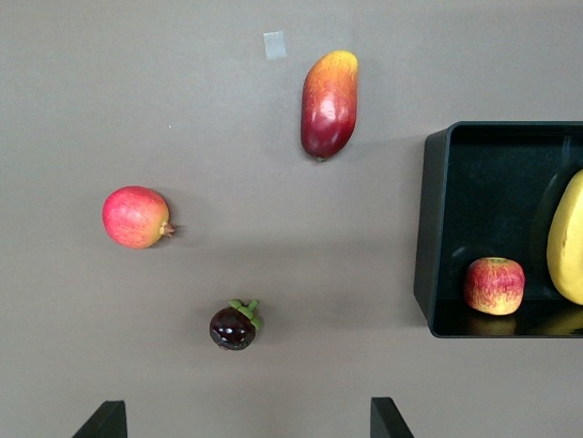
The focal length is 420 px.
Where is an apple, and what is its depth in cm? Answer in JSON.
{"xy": [495, 278], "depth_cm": 50.6}
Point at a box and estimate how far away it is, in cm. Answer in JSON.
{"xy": [495, 177], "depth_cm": 52.9}
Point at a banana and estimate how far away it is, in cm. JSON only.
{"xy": [581, 199], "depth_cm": 50.2}
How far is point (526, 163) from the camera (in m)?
0.524
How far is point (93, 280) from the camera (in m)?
0.576
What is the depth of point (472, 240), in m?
0.550
